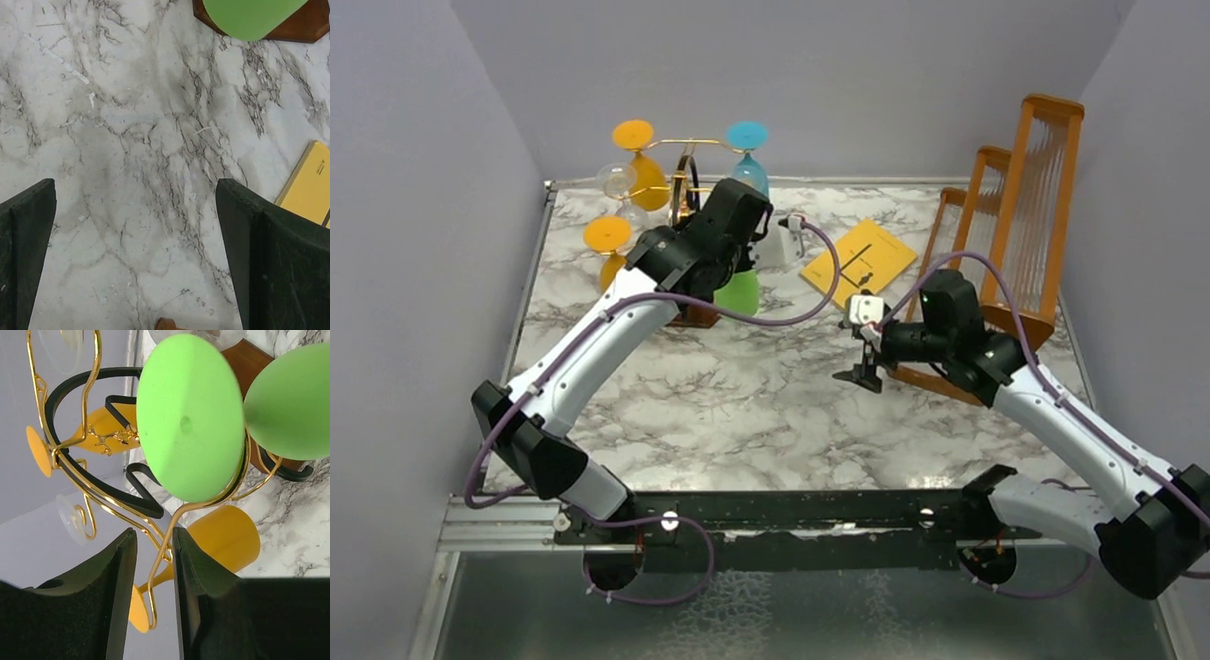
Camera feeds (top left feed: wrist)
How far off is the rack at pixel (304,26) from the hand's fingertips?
401 mm.

